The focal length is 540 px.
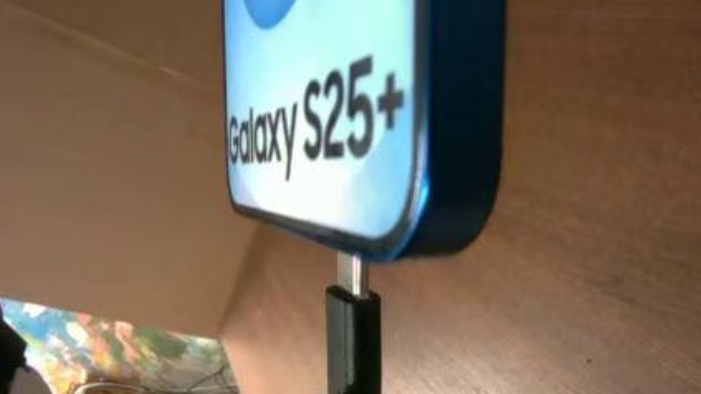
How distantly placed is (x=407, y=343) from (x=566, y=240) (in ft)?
0.576

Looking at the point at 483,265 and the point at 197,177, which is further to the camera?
the point at 197,177

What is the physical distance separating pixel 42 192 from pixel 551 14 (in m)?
0.706

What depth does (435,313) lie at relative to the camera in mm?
442

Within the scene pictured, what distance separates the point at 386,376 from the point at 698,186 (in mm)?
297

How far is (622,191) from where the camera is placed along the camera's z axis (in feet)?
1.074

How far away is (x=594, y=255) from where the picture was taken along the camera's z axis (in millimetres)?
330

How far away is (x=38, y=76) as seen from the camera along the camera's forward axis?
73.7 cm

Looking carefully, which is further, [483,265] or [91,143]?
[91,143]

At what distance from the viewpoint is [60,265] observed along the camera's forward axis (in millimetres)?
809

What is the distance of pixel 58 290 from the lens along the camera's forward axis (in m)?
0.817

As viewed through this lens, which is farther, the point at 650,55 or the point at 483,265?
the point at 483,265

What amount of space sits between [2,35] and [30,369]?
57.0 cm

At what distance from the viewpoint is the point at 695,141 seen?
0.978 ft

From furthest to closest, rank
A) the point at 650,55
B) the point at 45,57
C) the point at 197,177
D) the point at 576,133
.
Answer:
the point at 197,177 → the point at 45,57 → the point at 576,133 → the point at 650,55

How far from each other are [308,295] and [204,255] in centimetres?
29.4

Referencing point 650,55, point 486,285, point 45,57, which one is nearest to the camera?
point 650,55

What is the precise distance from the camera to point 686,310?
27.2 centimetres

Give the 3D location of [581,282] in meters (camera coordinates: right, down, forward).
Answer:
(0.146, 0.054, 0.332)

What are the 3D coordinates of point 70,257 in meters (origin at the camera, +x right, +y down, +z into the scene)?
(-0.422, 0.092, 0.811)

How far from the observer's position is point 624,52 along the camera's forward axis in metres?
0.360

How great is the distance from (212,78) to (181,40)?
0.067 meters

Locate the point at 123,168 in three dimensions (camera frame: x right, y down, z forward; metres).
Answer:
(-0.335, -0.042, 0.803)
